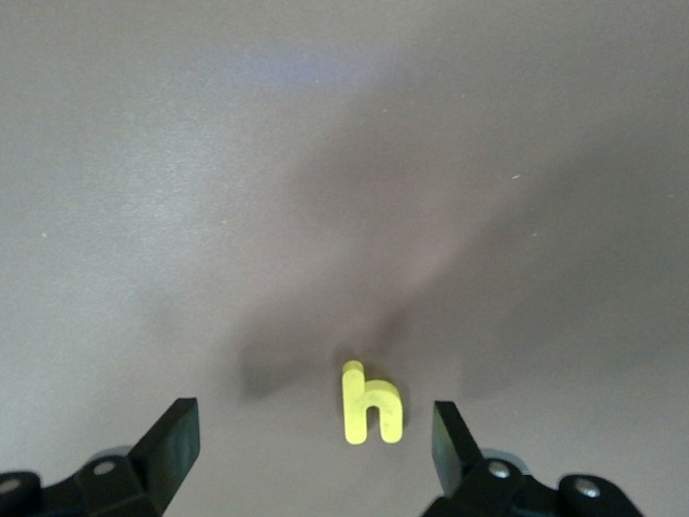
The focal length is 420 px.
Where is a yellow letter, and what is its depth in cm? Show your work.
Location: (362, 393)
Opposite edges: (344, 403), (401, 400)
Size in pixels = √((401 − 344)² + (403 − 400)²) = 57 px
True size ≈ 2.2 cm
Depth = focal length × true size ÷ size in pixels = 420 × 2.2 ÷ 57 = 16.2 cm
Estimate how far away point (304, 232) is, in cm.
15.6
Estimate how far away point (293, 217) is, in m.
0.155
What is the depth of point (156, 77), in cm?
14.5
